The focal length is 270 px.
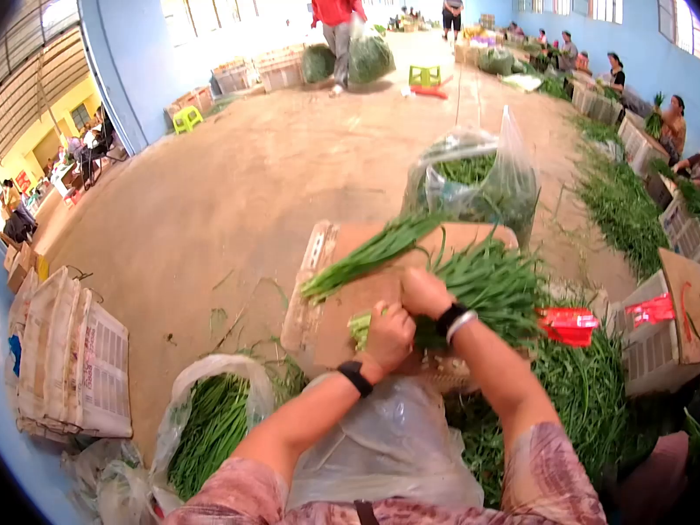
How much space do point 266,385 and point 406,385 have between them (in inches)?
15.77

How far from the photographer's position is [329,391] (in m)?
0.345

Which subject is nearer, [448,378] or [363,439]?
[363,439]

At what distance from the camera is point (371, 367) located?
1.230 feet

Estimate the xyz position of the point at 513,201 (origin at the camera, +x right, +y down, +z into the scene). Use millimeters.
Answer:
(504, -181, 701)

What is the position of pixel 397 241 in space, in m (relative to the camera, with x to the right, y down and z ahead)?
(0.115, -0.050, 0.641)

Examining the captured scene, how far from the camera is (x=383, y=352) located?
0.384 m

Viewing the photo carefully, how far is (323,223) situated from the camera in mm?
744

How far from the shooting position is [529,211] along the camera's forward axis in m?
0.719

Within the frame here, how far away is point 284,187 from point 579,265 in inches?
63.31

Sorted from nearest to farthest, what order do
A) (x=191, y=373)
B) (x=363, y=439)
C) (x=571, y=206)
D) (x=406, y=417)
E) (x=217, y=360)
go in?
(x=363, y=439) < (x=406, y=417) < (x=191, y=373) < (x=217, y=360) < (x=571, y=206)

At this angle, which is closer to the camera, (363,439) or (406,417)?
(363,439)

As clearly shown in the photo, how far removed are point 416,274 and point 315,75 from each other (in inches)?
108.75

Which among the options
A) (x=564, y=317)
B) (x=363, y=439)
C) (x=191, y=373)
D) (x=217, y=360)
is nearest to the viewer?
(x=363, y=439)

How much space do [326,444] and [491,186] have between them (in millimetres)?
796

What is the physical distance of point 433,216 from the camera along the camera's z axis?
0.688 meters

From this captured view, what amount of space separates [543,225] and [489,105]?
1539 mm

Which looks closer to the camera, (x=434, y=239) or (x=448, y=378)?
(x=448, y=378)

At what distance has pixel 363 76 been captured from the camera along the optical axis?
215.6 centimetres

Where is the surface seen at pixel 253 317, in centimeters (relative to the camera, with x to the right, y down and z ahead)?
(-38.1, 22.1, 99.7)

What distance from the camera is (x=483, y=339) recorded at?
0.312 metres

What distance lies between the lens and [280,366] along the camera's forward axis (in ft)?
2.835

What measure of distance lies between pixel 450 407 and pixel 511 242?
501 mm
